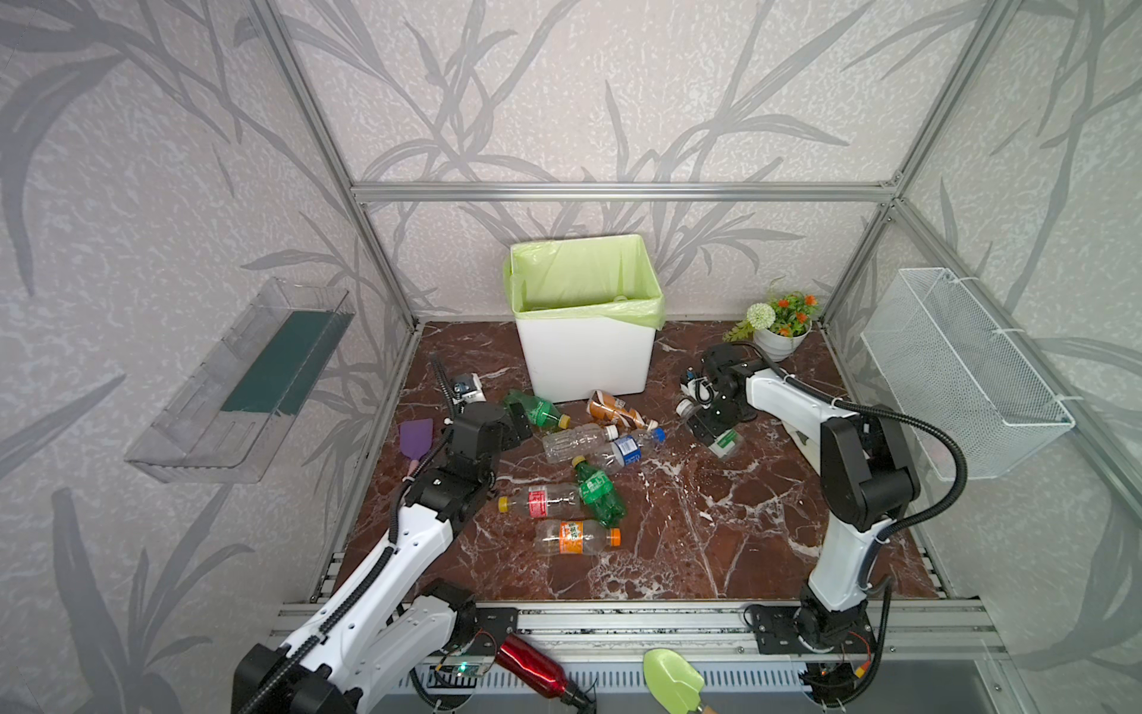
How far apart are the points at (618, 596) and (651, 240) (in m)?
0.795
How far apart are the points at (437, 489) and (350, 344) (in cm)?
61.7
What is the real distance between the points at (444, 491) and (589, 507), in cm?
39.7
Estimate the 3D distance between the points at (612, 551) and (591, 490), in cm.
11.9
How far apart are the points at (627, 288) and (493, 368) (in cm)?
40.2
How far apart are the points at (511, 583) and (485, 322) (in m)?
0.703
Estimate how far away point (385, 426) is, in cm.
104.2
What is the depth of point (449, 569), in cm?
82.1
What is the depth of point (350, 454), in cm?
100.0
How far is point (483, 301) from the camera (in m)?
1.242
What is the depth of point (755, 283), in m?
1.211
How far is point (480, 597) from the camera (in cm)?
78.9
